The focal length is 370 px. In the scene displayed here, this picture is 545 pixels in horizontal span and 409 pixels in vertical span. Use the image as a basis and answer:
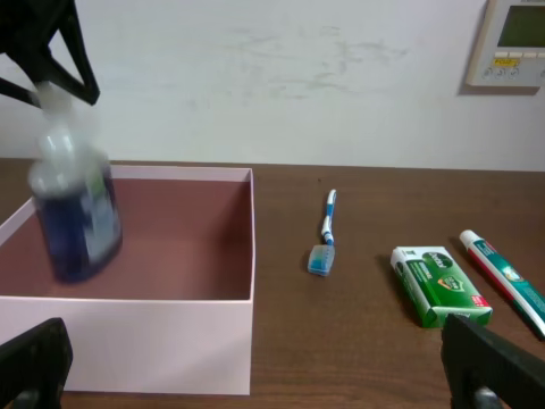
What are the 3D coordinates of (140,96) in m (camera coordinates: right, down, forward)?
(-0.209, -0.171, 0.564)

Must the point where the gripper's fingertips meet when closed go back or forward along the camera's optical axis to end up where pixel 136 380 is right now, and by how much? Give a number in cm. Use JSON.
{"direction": "forward", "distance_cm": 14.6}

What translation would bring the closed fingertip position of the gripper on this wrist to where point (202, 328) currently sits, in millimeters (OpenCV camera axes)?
(-35, 39, 121)

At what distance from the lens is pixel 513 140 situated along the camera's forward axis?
2.083 ft

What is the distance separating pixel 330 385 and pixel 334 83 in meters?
0.440

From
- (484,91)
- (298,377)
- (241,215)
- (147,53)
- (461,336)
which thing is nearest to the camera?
(461,336)

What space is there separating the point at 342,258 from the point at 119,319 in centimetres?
25.9

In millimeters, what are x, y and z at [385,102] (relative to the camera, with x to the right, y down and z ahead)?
(176, -160, 591)

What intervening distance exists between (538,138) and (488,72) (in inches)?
6.51

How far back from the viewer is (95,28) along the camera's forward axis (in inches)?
20.17

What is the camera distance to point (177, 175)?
37.2cm

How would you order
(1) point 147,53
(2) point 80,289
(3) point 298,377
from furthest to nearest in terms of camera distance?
1. (1) point 147,53
2. (2) point 80,289
3. (3) point 298,377

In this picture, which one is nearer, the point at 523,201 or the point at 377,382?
the point at 377,382

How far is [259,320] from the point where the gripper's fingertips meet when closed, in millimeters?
235

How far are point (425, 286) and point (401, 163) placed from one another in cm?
35.2

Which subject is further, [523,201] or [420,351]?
[523,201]

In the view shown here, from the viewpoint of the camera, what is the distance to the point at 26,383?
0.075 metres

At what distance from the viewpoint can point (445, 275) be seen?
0.348 m

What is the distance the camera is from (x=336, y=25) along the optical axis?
1.744ft

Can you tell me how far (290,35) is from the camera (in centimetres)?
53.4

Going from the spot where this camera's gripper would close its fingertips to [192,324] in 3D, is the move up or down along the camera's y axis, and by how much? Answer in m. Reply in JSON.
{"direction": "down", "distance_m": 0.036}

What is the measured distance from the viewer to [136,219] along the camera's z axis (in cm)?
39.9

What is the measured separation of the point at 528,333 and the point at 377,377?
153 millimetres

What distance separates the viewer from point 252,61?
549 mm

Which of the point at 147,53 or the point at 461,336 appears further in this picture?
the point at 147,53

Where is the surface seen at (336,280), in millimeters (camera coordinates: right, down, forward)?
(64, 76, 376)

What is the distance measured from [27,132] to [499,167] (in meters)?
0.802
